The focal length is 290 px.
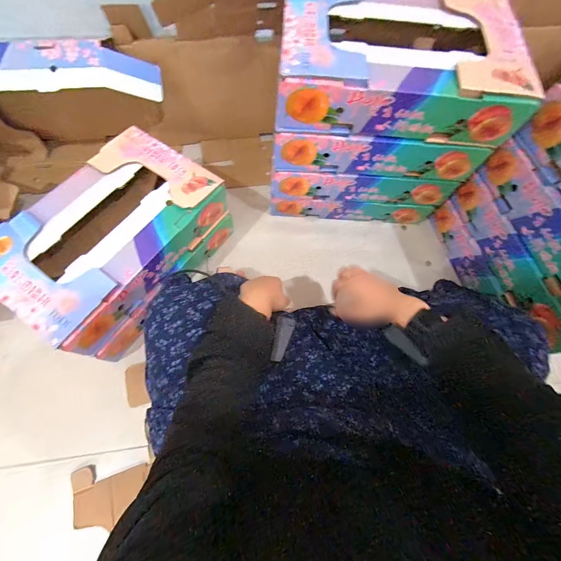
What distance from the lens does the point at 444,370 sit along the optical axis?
1.283 feet

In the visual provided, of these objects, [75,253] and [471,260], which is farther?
[471,260]

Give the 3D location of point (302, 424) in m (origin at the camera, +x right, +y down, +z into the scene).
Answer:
(0.030, 0.203, 0.411)

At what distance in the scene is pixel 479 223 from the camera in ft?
2.082

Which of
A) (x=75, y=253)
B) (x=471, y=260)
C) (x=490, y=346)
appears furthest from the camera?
(x=471, y=260)

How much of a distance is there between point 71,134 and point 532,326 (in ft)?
3.647

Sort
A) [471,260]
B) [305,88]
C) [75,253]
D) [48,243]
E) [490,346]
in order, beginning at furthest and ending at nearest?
1. [471,260]
2. [75,253]
3. [48,243]
4. [305,88]
5. [490,346]

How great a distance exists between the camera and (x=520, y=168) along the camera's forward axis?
512mm

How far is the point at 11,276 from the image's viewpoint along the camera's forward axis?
0.467m

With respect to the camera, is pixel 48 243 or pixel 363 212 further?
pixel 363 212

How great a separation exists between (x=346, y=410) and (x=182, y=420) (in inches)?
9.32

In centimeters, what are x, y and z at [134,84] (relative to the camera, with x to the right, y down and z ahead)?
(-31.5, -42.1, 61.0)

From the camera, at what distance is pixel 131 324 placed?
0.563 m

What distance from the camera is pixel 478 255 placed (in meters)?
0.660

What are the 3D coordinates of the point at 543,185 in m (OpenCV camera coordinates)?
(0.443, -0.159, 0.489)

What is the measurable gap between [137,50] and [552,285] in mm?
965

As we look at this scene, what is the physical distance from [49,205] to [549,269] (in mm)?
904

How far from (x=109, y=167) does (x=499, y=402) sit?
2.384 feet

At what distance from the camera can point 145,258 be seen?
502mm

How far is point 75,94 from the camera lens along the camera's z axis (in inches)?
28.00

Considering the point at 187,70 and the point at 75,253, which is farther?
the point at 187,70

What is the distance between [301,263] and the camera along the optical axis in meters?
0.714

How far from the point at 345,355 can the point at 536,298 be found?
1.244ft
